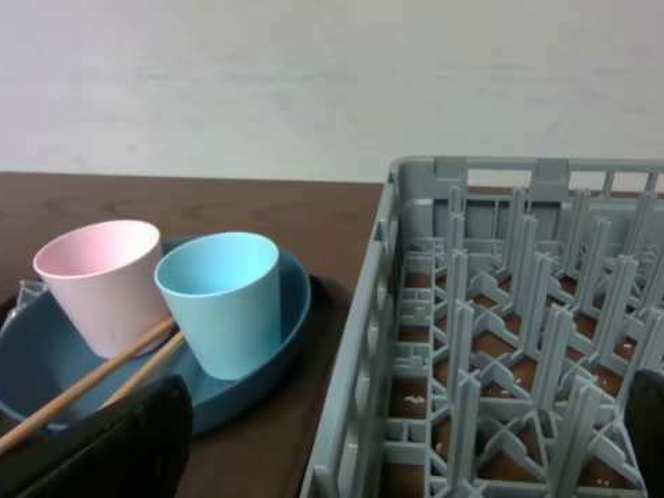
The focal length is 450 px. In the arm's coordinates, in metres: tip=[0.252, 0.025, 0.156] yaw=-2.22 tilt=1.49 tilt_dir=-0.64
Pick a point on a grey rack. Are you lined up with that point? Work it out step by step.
Grey rack: pixel (584, 318)
Going straight down, the gripper lands: below the picture
Error right in the picture ≈ 0.139 m
Error up in the picture ≈ 0.216 m
Picture right, in the arm's axes = (cos(yaw), sin(yaw)) = (cos(-2.22), sin(-2.22)) = (-0.605, -0.797)
Picture up, in the arm's axes = (-sin(yaw), cos(yaw)) = (0.797, -0.605)
Move = error right × picture right + error up × picture up = 0.139 × (-0.605, -0.797) + 0.216 × (0.797, -0.605) = (0.088, -0.241) m
Target = tip + move = (0.252, 0.025) + (0.088, -0.241) = (0.340, -0.216) m
Length of the move = √(0.088² + (-0.241)²) = 0.257 m
Lined up (within 0.02 m)? 0.257 ≥ 0.02, so no
